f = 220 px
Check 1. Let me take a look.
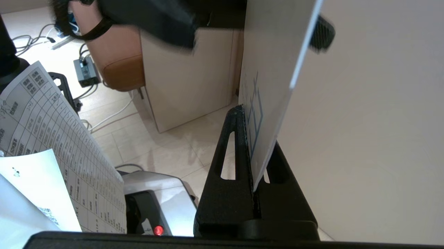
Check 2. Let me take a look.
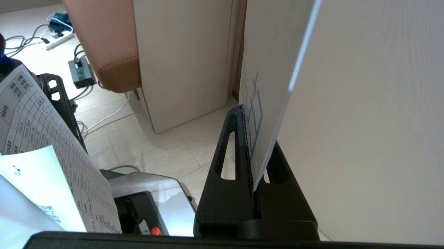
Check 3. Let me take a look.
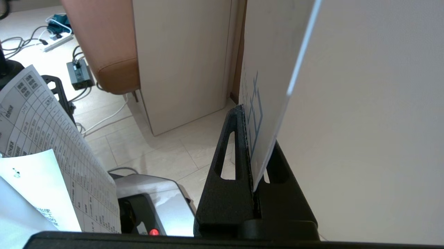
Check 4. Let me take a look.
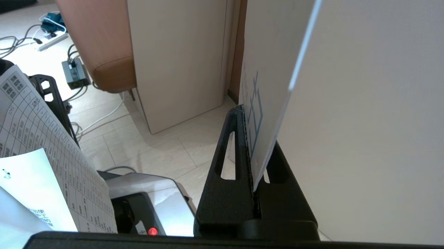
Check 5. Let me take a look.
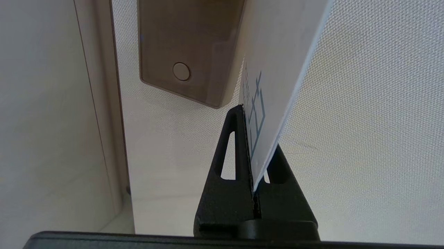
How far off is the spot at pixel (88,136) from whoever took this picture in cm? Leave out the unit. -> 62.7
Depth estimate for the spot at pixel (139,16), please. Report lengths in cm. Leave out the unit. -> 13.1
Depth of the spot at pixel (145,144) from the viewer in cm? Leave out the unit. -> 21.1
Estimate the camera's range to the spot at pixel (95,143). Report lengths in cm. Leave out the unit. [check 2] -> 108.6
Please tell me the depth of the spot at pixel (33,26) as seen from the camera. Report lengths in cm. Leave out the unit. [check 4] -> 160.6
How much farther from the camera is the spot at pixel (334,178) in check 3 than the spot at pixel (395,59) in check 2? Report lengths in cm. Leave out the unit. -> 24.9
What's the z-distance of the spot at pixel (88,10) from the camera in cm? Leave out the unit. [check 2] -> 97.8
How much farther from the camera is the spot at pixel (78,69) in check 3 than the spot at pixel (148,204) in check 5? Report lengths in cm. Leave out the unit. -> 104.9
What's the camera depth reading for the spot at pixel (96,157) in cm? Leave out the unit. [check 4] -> 103.4
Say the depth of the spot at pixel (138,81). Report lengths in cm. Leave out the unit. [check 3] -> 86.7
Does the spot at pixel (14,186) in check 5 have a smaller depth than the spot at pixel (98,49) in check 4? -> yes
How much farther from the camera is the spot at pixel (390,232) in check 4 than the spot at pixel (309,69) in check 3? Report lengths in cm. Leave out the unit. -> 9.3
